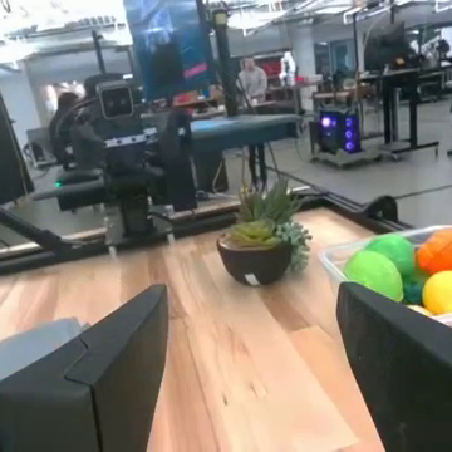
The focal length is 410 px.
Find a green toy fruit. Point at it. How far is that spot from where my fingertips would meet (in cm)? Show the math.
Where the fingertips would meet: pixel (254, 297), depth ≈ 10.9 cm
Green toy fruit: pixel (371, 270), depth ≈ 36.5 cm
Ahead = object depth - fingertip depth = 36.5 - 10.9 = 25.6 cm
Right of the fingertips ≈ 13.0 cm
Down from the fingertips ≈ 2.0 cm
Straight-line distance = √(ahead² + right² + down²) = √(25.6² + 13.0² + 2.0²) = 28.8 cm
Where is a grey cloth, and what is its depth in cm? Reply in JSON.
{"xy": [25, 347], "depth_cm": 43.5}
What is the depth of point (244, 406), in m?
0.338
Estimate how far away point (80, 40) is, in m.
4.572
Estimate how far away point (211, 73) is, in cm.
100.4
